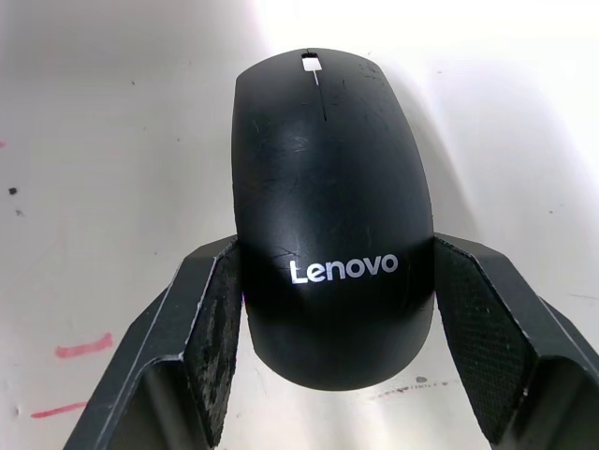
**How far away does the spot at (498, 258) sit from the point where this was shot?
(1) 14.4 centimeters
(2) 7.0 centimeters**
(2)

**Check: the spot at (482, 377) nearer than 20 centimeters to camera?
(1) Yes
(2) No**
(1)

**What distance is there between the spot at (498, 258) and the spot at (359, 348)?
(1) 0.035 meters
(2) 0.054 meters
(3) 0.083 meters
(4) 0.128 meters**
(1)

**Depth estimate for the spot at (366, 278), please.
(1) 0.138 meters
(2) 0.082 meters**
(2)

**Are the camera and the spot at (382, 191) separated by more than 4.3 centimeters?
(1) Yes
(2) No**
(1)

